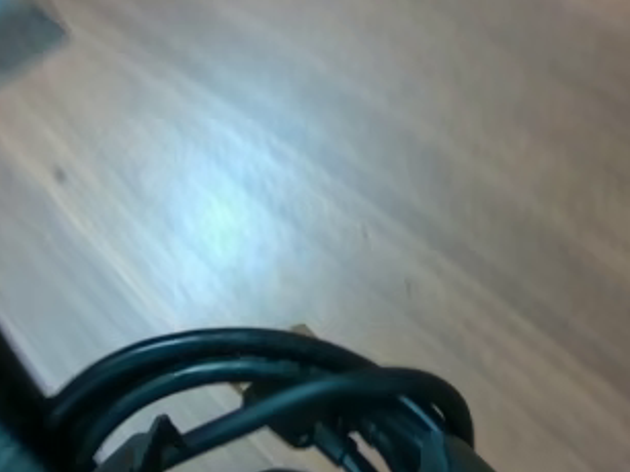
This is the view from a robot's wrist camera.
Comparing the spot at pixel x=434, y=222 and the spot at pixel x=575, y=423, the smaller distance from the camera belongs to the spot at pixel x=575, y=423.
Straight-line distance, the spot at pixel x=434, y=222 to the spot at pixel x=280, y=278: 4 inches.
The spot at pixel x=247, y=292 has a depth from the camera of 16 inches.
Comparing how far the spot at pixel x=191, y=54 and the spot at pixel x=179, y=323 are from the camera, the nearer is the spot at pixel x=179, y=323.
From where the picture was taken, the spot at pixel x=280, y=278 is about 16 inches away.
